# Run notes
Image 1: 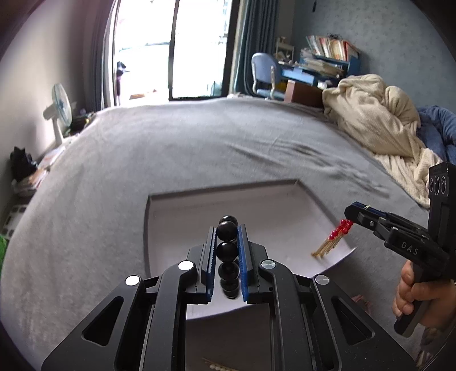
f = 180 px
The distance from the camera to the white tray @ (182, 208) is 28.5 cm.
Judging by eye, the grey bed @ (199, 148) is 46.2 cm from the camera.
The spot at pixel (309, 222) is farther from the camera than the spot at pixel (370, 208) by 12.7 cm.
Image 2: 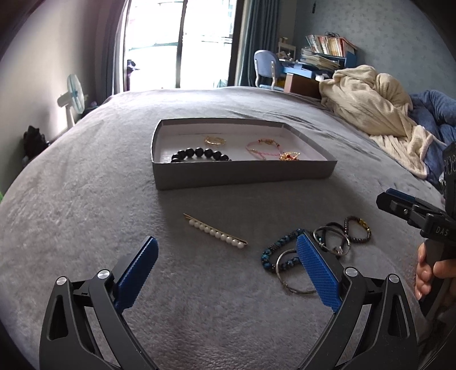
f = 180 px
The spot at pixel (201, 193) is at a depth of 20.2 cm.
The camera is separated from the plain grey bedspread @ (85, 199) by 16.2 cm.
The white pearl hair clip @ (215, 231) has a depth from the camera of 15.7 cm.
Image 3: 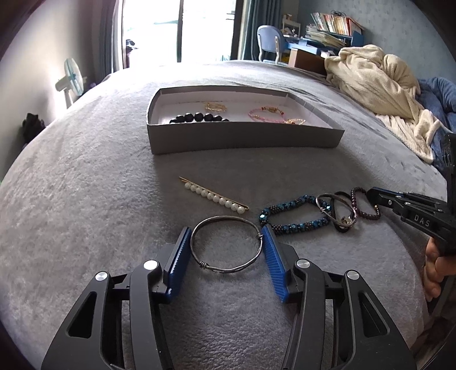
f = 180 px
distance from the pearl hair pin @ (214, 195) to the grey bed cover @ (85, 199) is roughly 12.3 cm
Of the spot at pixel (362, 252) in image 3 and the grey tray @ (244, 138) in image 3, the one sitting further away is the grey tray @ (244, 138) in image 3.
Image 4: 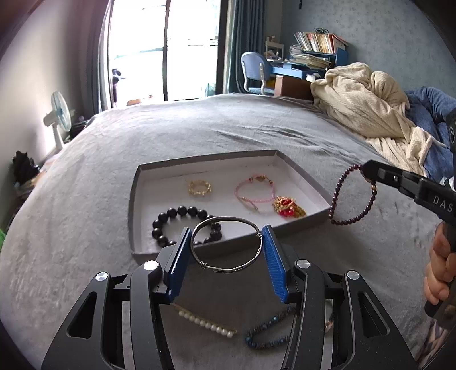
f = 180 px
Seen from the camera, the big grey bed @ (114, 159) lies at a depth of 35.9 cm.
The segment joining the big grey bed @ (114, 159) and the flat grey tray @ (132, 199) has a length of 21.4 cm.
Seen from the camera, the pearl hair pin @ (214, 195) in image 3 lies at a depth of 14.3 cm.
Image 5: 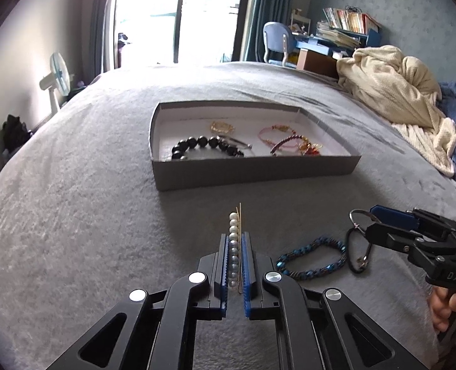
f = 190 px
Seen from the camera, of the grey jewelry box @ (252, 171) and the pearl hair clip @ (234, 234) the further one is the grey jewelry box.
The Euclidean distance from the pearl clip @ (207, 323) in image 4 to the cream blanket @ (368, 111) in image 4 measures 109.3 cm.
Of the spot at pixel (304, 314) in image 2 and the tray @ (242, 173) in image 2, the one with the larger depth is the tray @ (242, 173) in image 2.
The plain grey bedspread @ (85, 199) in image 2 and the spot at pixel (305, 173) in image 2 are 31.0 cm apart.
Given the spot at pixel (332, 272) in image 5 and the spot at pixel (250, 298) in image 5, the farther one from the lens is the spot at pixel (332, 272) in image 5.
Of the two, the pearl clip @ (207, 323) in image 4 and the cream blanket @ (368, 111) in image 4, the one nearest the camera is the pearl clip.
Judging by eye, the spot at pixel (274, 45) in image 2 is 177.5 cm from the camera.
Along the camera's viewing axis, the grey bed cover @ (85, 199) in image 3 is 12.3 cm out.
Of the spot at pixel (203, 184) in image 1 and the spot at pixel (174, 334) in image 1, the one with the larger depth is the spot at pixel (203, 184) in image 1.
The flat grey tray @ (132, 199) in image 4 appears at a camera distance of 22.3 cm.
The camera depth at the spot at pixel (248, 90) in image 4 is 150.5 cm.
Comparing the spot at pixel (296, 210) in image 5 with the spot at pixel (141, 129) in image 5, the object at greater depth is the spot at pixel (141, 129) in image 5.
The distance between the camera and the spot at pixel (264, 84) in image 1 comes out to 145.6 cm.
